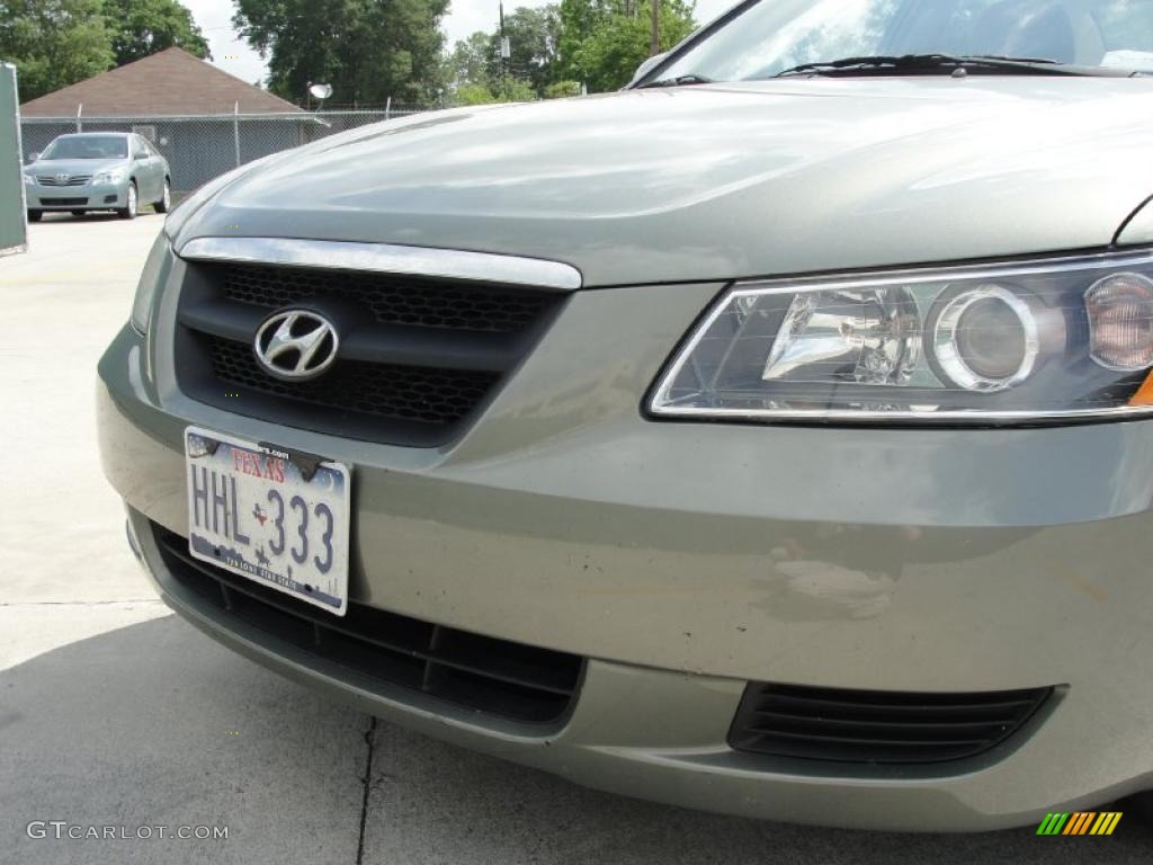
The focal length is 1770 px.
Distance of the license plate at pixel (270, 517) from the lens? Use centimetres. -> That's 209.5 centimetres.
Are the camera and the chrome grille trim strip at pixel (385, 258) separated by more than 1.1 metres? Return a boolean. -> true
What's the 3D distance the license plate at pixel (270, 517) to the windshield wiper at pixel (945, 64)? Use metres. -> It comes to 1.161 metres.
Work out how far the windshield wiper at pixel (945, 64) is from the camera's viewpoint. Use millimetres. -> Estimated at 2510 millimetres.
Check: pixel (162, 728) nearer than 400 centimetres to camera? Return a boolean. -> true
